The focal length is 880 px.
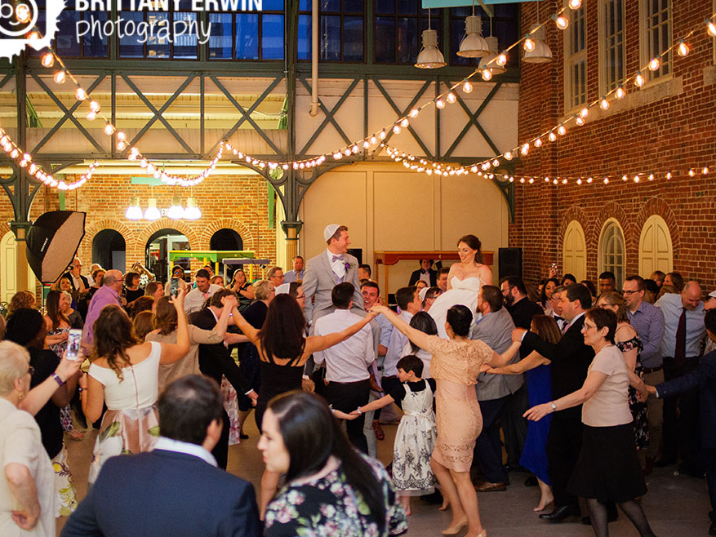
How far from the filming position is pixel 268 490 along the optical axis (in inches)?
199

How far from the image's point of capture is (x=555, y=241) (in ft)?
44.5

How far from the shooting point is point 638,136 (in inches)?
416

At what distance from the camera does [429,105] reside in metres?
14.9

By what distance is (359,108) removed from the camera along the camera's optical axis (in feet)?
48.5

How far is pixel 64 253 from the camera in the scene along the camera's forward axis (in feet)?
32.1

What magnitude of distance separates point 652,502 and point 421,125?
31.9ft

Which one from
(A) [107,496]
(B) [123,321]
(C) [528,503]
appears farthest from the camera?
(C) [528,503]

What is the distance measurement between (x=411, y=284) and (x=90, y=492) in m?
11.2

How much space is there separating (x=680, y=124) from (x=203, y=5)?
27.7ft

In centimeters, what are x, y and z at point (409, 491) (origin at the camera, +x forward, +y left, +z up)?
(560, -33, -142)

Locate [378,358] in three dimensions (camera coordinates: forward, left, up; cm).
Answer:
(819, -19, -84)

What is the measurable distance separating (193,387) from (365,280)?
588 centimetres

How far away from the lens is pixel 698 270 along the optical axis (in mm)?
9174

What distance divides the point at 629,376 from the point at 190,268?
12.2 metres

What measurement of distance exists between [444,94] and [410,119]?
72cm

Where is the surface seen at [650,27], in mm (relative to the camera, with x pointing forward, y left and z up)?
(10390, -3515, 2902)

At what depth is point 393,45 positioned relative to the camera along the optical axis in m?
14.8

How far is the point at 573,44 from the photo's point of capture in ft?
42.3

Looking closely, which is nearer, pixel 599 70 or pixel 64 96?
pixel 599 70

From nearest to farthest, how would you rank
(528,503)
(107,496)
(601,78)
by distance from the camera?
(107,496) < (528,503) < (601,78)

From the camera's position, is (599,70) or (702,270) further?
(599,70)

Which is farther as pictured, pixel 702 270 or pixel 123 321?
pixel 702 270
